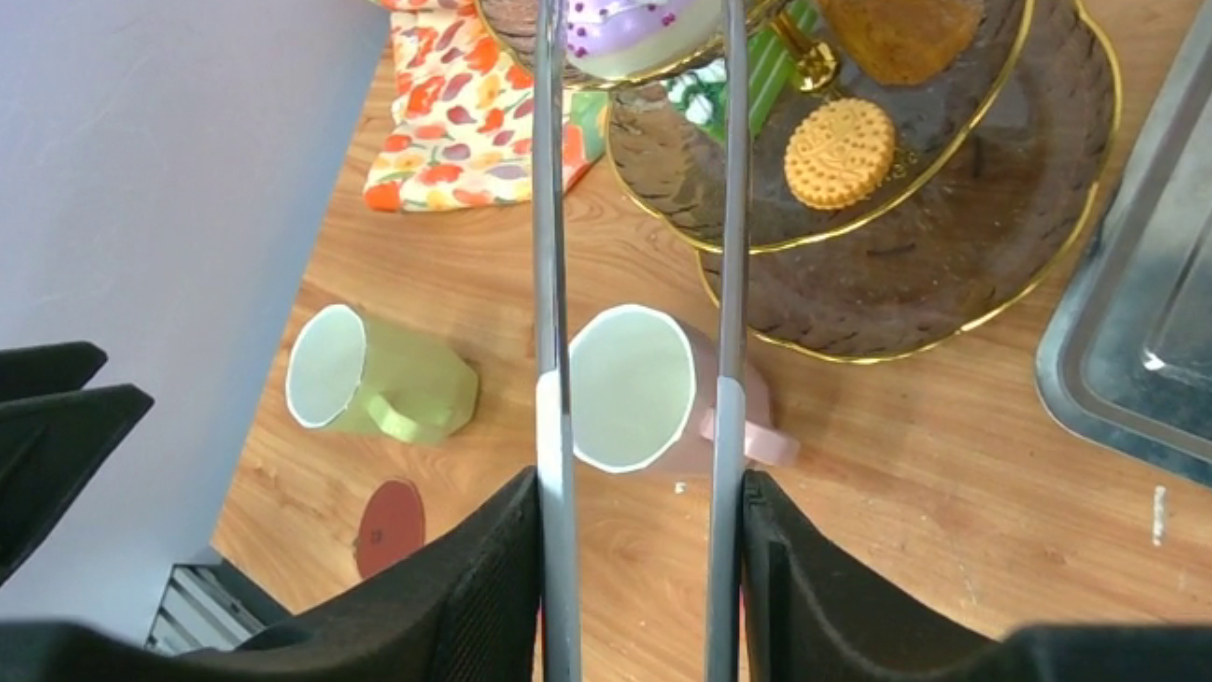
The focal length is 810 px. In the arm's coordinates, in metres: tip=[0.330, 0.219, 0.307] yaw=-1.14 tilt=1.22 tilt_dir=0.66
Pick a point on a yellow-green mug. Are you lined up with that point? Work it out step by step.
Yellow-green mug: pixel (376, 380)
Spot straight below the gripper: (986, 573)
Offset right in the image ≈ -0.336 m
Offset up in the image ≈ 0.124 m
Image right, in the arm's axes = (cos(yaw), sin(yaw)) = (cos(-1.14), sin(-1.14)) = (0.418, -0.909)
Image up, in the arm's axes = (-sin(yaw), cos(yaw)) = (0.909, 0.418)
Move = offset right × image right + offset up × image up = -0.336 × (0.418, -0.909) + 0.124 × (0.909, 0.418) = (-0.028, 0.357) m
Target = tip + move = (0.330, 0.219) + (-0.028, 0.357) = (0.302, 0.576) m
Distance to move = √((-0.028)² + 0.357²) = 0.358 m
Lined up (within 0.02 m)? 0.358 ≥ 0.02, so no
